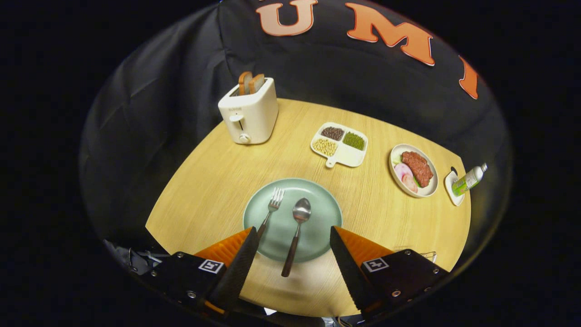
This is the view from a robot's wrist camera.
* **sensor-to-spoon @ (297, 232) distance:** 29.2cm
* **the toaster @ (249, 116) ↔ the green plate @ (317, 206) distance:** 30.3cm
* **depth of the wooden table @ (214, 181):** 37.7cm
* **the surface at (203, 100) observed depth:** 67.5cm
